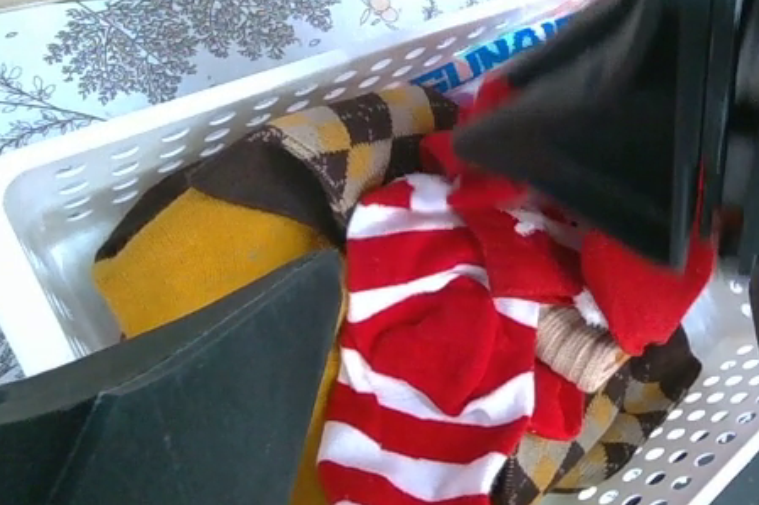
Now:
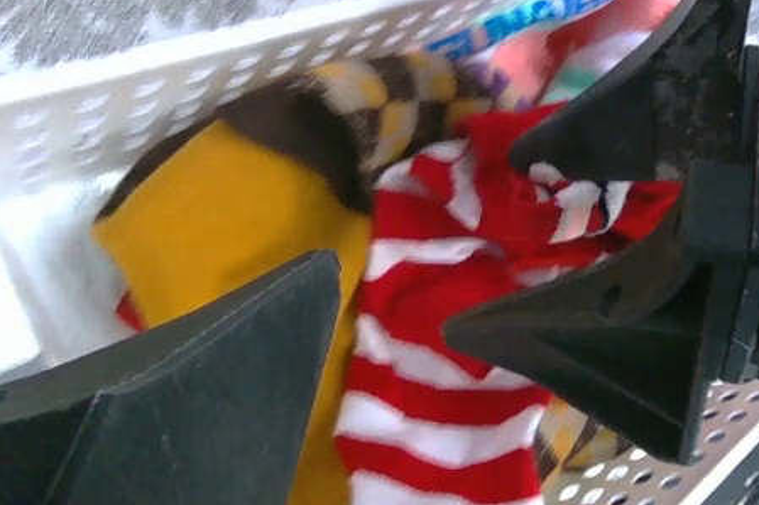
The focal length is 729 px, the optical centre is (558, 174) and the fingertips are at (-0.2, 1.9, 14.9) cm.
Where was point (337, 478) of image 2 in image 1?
out of view
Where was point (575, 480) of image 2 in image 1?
[568, 503]
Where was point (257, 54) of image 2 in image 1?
[274, 97]
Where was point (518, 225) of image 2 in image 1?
[498, 253]
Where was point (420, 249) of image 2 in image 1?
[395, 282]
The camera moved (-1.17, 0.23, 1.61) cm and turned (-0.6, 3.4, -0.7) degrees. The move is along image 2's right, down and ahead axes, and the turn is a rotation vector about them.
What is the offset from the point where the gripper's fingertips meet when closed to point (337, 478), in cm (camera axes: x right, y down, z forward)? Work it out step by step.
Same point in image 1: out of view, so can't triangulate
Depth by eye ≈ 23.0 cm
Right of the camera = (x - centre x) * depth / focal length = (337 - 558) * 23.0 / 729 = -7.0 cm
Down from the camera = (y - centre y) * depth / focal length = (478 - 174) * 23.0 / 729 = 9.6 cm
From the fingertips = (right, down, depth) - fingertips = (-7.0, 9.6, 23.0) - (-0.2, 1.9, 14.9) = (-6.8, 7.7, 8.1) cm
Is that point where the fingertips would close? no
